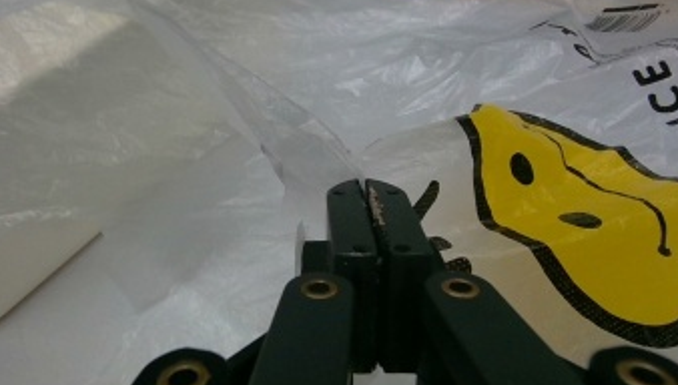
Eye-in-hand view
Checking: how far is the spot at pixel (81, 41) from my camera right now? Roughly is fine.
7 inches.
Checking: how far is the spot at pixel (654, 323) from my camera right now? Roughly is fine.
5 inches.
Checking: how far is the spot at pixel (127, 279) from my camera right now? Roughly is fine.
8 inches.
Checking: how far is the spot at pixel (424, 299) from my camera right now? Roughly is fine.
3 inches.
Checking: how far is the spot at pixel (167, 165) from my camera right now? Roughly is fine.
9 inches.
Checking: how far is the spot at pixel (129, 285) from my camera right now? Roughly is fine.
8 inches.
